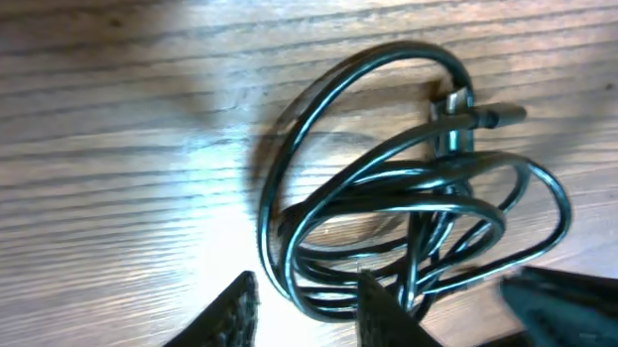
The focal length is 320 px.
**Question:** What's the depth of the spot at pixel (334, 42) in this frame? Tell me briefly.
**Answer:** 9.6 cm, roughly.

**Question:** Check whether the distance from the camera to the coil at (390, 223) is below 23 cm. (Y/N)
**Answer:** Y

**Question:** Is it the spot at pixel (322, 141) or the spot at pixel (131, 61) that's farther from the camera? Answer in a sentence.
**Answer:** My answer is the spot at pixel (322, 141).

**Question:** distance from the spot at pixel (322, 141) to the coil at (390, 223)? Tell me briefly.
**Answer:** About 7.1 cm apart.

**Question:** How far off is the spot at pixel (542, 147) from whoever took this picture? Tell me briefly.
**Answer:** Depth: 16.6 cm.

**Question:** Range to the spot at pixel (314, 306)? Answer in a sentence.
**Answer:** The depth is 14.7 cm.

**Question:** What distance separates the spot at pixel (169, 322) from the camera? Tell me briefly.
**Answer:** Somewhere near 16.8 cm.

